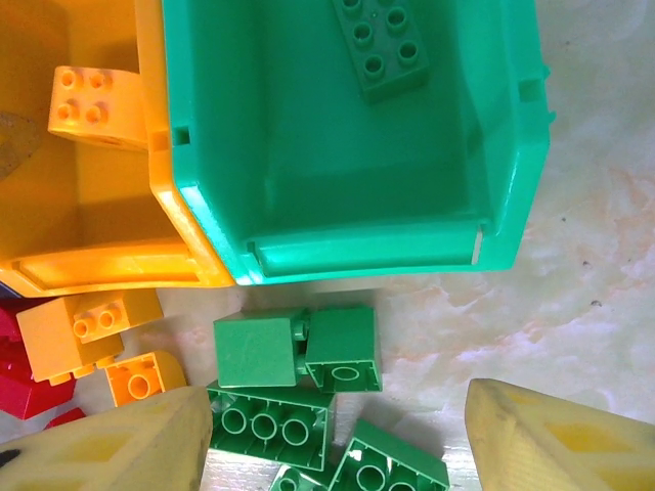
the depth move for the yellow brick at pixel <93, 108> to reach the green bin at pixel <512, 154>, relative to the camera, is closer
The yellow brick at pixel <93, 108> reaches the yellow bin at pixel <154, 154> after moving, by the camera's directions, 4.7 cm right, 3.1 cm down and 4.2 cm back.
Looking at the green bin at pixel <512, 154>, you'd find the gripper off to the left in this shot.
